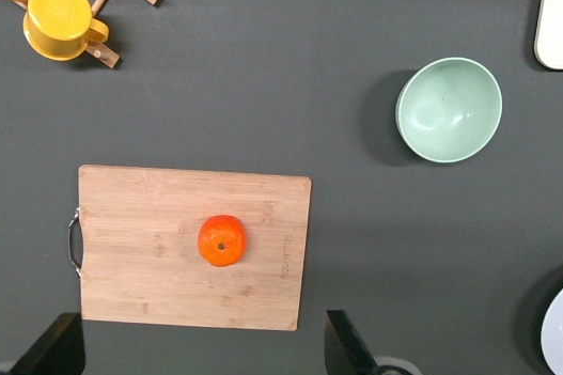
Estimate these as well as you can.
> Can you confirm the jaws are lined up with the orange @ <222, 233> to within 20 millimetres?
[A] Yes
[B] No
[B]
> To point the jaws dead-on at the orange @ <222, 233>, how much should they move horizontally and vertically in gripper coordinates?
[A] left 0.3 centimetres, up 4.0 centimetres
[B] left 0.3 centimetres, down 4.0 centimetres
[B]
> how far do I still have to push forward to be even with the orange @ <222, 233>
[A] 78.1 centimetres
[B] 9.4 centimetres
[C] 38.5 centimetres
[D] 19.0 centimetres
[C]
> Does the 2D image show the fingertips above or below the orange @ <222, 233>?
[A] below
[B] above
[A]
